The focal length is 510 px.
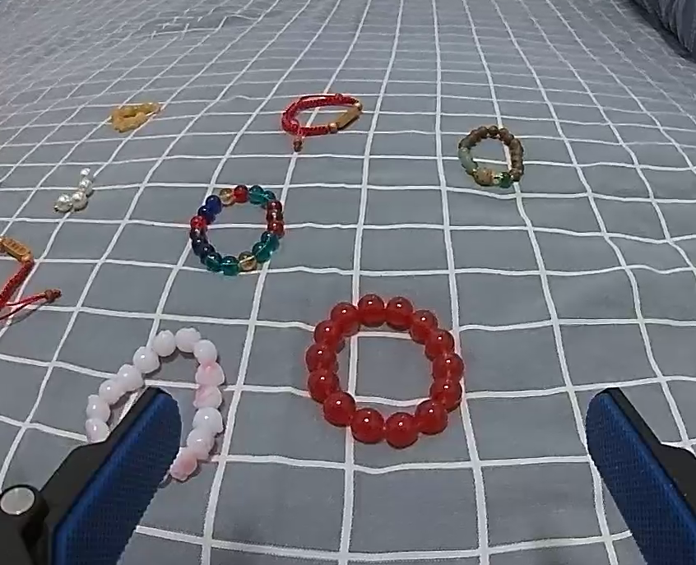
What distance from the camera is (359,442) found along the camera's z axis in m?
0.195

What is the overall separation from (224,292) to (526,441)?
0.532ft

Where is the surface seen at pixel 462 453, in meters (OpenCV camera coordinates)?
(0.044, 0.068, 0.189)

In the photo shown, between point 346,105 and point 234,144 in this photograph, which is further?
point 346,105

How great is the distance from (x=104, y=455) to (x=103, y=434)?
125 millimetres

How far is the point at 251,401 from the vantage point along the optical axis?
210mm

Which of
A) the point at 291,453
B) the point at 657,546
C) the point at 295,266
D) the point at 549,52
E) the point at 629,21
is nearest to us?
the point at 657,546

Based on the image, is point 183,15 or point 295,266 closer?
point 295,266

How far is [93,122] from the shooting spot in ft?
1.357

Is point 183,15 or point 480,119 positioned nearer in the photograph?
point 480,119

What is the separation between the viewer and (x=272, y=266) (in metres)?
0.268

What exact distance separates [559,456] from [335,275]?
0.465ft

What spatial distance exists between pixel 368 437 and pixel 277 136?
247 millimetres

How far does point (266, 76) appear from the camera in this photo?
46.8 centimetres

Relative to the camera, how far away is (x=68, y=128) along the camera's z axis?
0.407m

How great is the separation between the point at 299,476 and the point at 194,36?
0.615 m

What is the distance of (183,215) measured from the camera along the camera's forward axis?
30.0 centimetres

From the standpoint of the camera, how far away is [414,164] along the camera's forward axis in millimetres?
333

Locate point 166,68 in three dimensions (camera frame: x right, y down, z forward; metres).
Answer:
(-0.211, -0.239, 0.514)

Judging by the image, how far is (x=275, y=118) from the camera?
391mm

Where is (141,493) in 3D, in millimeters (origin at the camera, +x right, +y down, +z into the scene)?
(-41, 42, 88)

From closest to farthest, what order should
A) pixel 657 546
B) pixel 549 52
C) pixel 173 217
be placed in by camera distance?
pixel 657 546, pixel 173 217, pixel 549 52

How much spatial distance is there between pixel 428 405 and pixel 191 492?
102 mm
